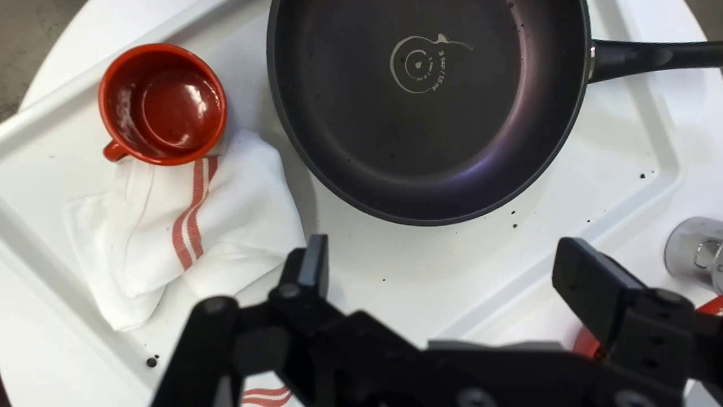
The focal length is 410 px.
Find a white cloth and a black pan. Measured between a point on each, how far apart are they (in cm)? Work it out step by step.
White cloth: at (196, 221), depth: about 36.6 cm
Black pan: at (427, 88), depth: about 43.6 cm
Offset across the image: about 25.5 cm
Depth offset = 43.6 - 36.6 = 7.0 cm
Distance = sqrt(offset across the image^2 + depth offset^2) = sqrt(25.5^2 + 7.0^2) = 26.4 cm
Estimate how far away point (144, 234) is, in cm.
37.3
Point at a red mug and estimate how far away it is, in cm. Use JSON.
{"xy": [161, 98], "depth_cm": 37.6}
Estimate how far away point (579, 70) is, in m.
0.40
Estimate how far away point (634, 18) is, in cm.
46.2
